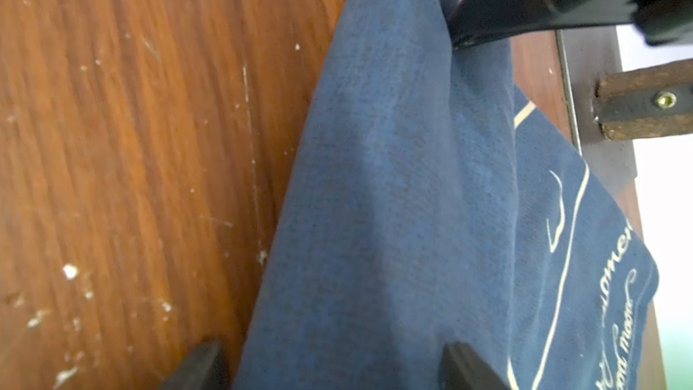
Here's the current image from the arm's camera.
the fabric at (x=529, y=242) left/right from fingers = right by 0.109 meters
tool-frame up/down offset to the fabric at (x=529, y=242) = down by 0.030 meters
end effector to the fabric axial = 0.083 meters
